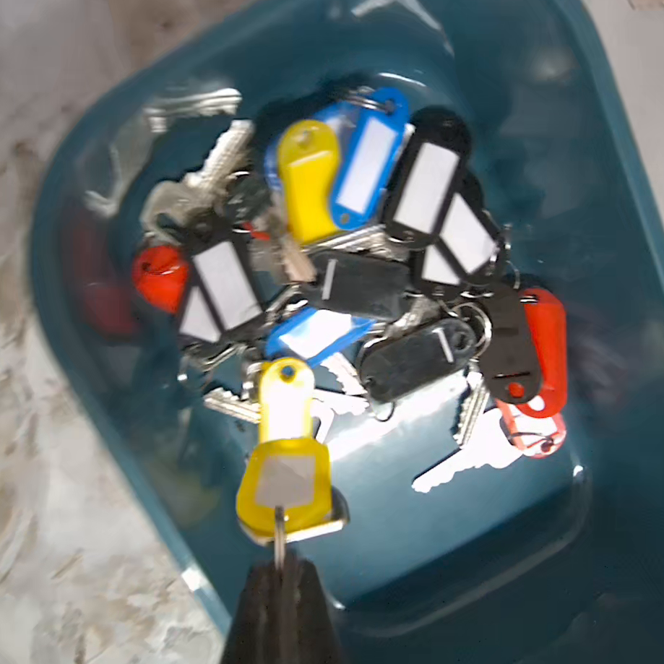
Horizontal move in the image needed to bring the silver key near (488, 449) to the yellow-tagged key near (309, 147): left.
For the silver key near (488, 449) versus the yellow-tagged key near (309, 147) in the camera frame, the vertical direction is down.
Toward the black-tagged key near (401, 364), the yellow-tagged key near (309, 147) must move in the image in this vertical direction: down.
